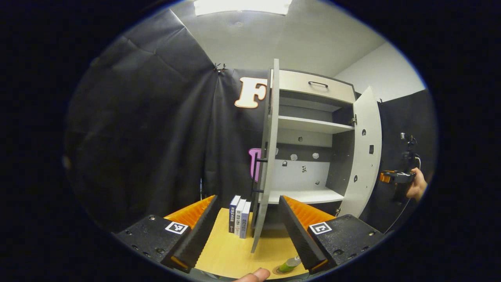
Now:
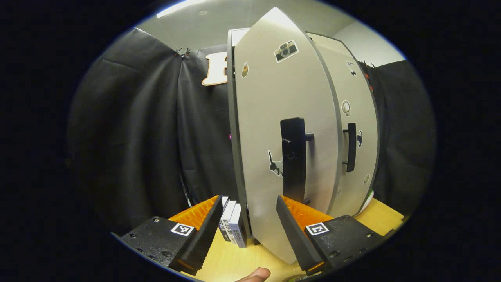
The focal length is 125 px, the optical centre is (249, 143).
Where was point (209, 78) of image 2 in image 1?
[241, 100]
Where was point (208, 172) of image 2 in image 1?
[224, 176]
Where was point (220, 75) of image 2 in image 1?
[250, 100]
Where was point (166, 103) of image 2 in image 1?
[203, 114]
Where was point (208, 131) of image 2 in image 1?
[232, 144]
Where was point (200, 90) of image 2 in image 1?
[231, 109]
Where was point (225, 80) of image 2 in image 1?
[254, 105]
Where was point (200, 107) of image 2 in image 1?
[229, 123]
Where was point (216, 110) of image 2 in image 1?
[242, 128]
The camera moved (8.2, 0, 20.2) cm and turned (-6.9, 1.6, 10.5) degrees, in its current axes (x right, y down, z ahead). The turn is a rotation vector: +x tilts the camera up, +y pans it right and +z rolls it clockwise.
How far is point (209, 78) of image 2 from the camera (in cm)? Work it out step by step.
Same point in image 1: (241, 100)
Lens distortion: too large to triangulate
Estimated depth ≈ 64.1 cm
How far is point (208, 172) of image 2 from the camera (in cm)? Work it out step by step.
Same point in image 1: (224, 176)
Lens distortion: too large to triangulate
Estimated depth ≈ 71.6 cm
